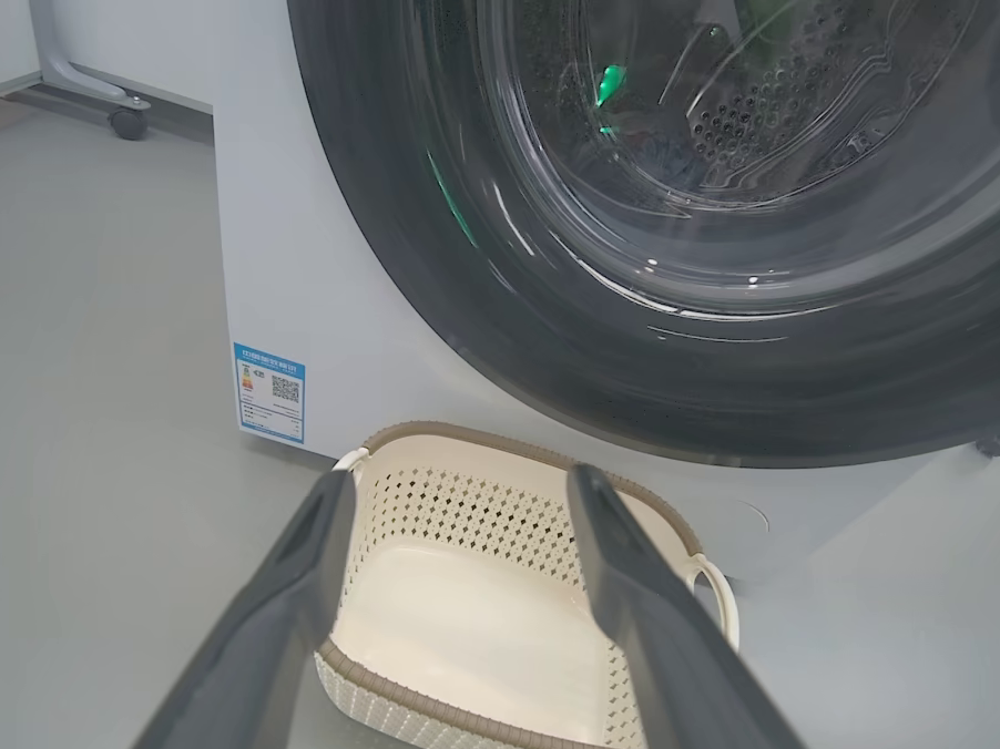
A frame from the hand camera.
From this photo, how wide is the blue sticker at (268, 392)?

It's about 6.0 centimeters across.

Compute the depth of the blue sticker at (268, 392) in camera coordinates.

It's about 45.8 centimeters away.

